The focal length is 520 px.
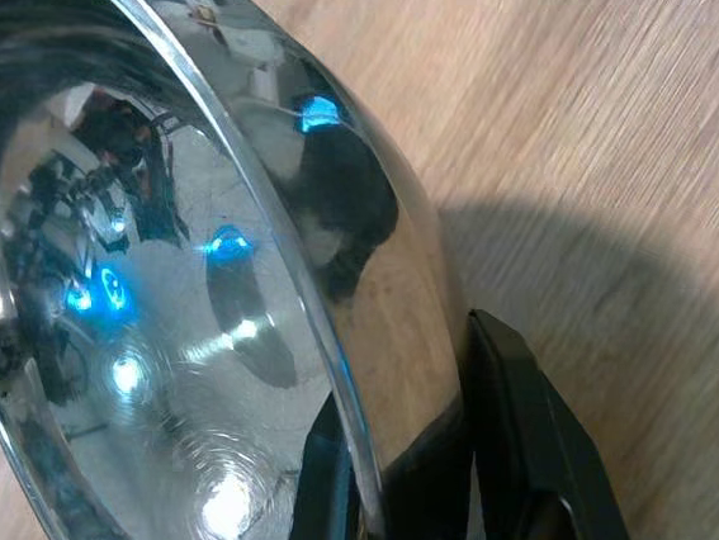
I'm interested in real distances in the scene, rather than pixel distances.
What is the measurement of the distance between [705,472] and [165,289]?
139 mm

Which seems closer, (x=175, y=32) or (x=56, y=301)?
(x=175, y=32)

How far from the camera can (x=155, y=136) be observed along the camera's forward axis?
13.0 cm

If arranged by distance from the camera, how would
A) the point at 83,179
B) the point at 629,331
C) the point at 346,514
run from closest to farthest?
1. the point at 346,514
2. the point at 629,331
3. the point at 83,179

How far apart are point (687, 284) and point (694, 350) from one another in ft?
0.04

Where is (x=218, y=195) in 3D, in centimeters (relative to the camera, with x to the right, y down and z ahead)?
(-3.5, -1.9, 12.8)

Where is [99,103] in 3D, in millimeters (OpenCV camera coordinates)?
(-68, -43, 134)

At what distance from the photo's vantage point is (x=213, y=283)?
0.14 m

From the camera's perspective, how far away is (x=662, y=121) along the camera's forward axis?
11.3 centimetres

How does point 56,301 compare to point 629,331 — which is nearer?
point 629,331

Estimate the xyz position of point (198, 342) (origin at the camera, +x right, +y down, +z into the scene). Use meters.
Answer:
(-0.047, 0.021, 0.149)

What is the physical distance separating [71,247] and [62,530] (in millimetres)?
88

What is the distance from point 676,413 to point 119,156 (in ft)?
0.49

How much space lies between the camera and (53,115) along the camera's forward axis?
0.14m

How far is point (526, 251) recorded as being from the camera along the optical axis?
12.4cm

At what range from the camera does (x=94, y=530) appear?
16.2 cm

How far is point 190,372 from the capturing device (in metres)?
0.15

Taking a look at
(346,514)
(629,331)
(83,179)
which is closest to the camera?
(346,514)

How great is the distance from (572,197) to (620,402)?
4.8 cm

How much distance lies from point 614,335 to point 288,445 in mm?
84

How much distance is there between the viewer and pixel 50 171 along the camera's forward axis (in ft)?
0.50

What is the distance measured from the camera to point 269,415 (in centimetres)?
13.8

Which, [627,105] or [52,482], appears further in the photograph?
[52,482]
